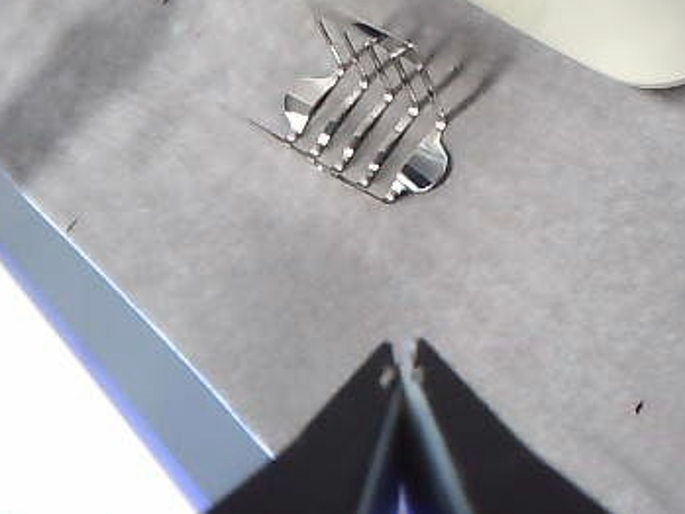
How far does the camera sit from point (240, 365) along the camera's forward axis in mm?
475

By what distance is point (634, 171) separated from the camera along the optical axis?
41.1cm

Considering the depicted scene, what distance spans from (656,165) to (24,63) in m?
0.43

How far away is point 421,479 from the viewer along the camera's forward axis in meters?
0.11

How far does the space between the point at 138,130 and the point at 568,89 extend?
26.8 centimetres

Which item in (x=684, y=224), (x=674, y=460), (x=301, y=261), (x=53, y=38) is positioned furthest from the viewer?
(x=53, y=38)

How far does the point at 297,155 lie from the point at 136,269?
11.5 centimetres

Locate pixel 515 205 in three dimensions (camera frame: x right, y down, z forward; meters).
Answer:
(0.086, -0.026, 0.433)

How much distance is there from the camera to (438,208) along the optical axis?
0.45 m

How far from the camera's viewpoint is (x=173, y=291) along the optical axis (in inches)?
19.96

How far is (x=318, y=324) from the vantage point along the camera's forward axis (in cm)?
46.2

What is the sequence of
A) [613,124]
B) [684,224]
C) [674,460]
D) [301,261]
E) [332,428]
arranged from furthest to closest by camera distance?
[301,261], [613,124], [684,224], [674,460], [332,428]

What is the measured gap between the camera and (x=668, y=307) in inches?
15.24

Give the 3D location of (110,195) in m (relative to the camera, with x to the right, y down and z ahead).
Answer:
(-0.140, -0.038, 0.548)

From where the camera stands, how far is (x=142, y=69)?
57.0 cm

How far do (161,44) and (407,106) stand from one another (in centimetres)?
18.6

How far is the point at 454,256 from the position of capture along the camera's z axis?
0.44 meters

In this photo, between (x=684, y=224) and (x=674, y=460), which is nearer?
(x=674, y=460)

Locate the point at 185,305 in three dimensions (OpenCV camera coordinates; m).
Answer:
(-0.087, 0.026, 0.501)

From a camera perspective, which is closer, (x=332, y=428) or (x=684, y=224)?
(x=332, y=428)

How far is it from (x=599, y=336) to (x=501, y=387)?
5.1 centimetres

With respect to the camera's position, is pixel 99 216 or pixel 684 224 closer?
pixel 684 224

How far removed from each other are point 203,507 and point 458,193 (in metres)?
0.20
